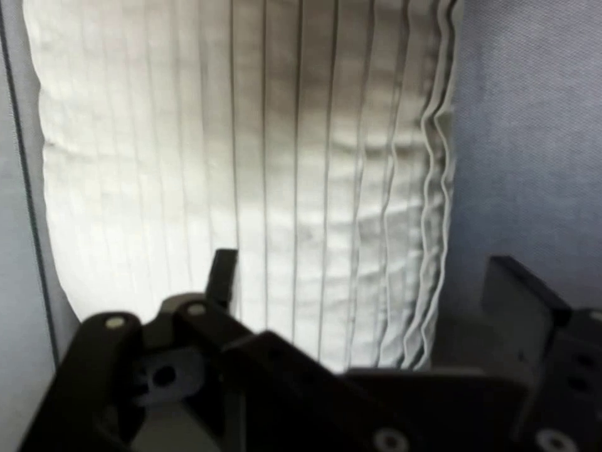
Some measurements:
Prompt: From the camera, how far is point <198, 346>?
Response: 4.1 in

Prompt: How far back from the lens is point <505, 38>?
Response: 10.3 in

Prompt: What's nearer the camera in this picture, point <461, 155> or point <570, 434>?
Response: point <570, 434>

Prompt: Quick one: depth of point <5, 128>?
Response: 14.3 in

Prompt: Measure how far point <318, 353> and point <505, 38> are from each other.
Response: 7.8 in

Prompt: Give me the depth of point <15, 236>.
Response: 14.8 in

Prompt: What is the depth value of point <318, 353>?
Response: 9.0 in

